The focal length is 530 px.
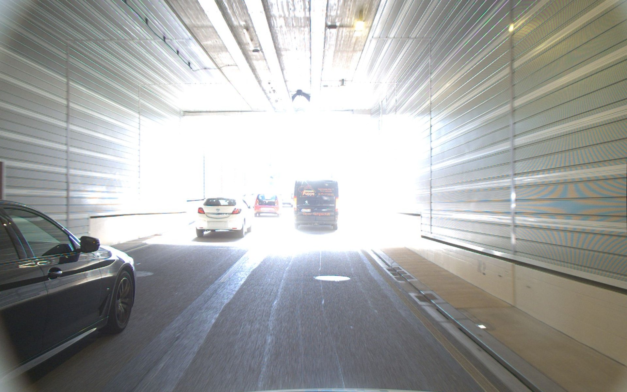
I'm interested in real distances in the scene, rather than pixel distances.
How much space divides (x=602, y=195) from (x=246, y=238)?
46.3ft

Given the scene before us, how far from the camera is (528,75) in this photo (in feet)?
22.6

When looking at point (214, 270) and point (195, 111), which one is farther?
point (195, 111)

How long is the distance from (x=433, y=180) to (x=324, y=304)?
5544 millimetres

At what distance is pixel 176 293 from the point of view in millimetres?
8090

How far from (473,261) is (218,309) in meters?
4.54

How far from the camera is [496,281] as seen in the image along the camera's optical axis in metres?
8.07

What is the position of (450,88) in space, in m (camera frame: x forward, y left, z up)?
(10.69, -2.67, 2.01)

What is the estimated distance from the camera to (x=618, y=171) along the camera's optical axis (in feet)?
16.1

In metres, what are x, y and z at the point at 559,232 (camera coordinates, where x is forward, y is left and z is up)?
(6.06, -2.77, -0.43)

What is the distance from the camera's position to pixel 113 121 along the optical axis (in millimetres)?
14995

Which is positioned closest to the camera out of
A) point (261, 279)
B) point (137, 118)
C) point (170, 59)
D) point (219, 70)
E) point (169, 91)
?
point (261, 279)

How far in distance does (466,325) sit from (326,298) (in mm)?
2276

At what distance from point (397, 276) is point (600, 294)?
17.8ft

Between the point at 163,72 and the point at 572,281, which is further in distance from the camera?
the point at 163,72

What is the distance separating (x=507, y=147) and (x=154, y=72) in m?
11.4

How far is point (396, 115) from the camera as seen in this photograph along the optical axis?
57.8 feet

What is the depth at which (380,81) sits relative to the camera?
16.9 meters

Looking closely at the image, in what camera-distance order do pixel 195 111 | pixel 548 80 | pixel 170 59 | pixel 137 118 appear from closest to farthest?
pixel 548 80 < pixel 170 59 < pixel 137 118 < pixel 195 111

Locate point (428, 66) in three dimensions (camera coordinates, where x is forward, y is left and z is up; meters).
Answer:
(12.82, -2.66, 2.92)

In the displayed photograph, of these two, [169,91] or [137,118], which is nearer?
[137,118]

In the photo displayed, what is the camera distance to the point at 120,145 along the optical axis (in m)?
15.5

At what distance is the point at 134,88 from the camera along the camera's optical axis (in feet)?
54.9
